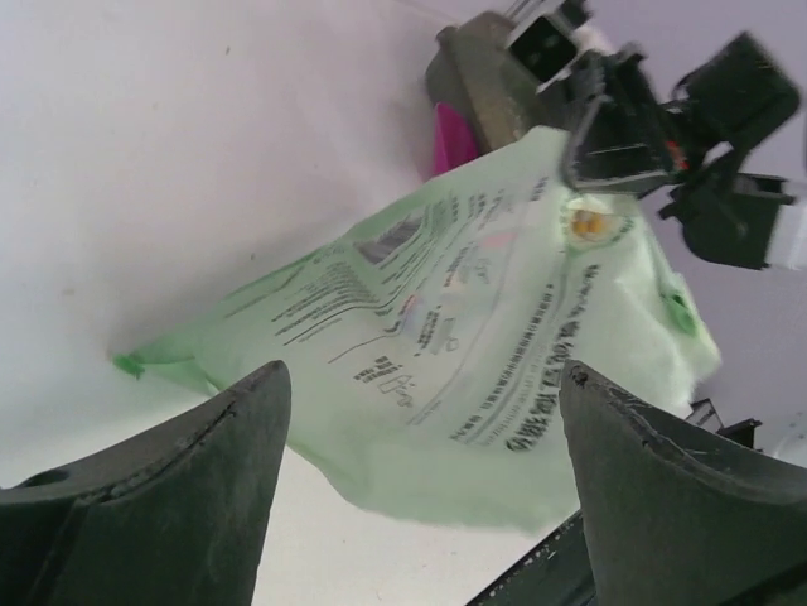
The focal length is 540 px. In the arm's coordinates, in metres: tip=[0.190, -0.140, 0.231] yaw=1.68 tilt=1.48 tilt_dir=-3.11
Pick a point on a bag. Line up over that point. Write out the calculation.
Bag: pixel (503, 278)
Where the gripper would land: (166, 513)
Error right in the picture ~ 0.095 m
Error up in the picture ~ 0.102 m
Picture right, in the arm's axes = (cos(yaw), sin(yaw)) = (cos(1.68), sin(1.68)) = (-0.109, 0.994)
Picture up, in the arm's axes = (-sin(yaw), cos(yaw)) = (-0.994, -0.109)
Move = error right * picture right + error up * picture up = 0.095 * (-0.109, 0.994) + 0.102 * (-0.994, -0.109) = (-0.112, 0.083) m
Goal = tip + move = (0.190, -0.140) + (-0.112, 0.083) = (0.078, -0.057) m
Distance to move = sqrt((-0.112)**2 + 0.083**2) = 0.139 m
Lined up to begin with (within 0.02 m)? 0.139 >= 0.02, so no
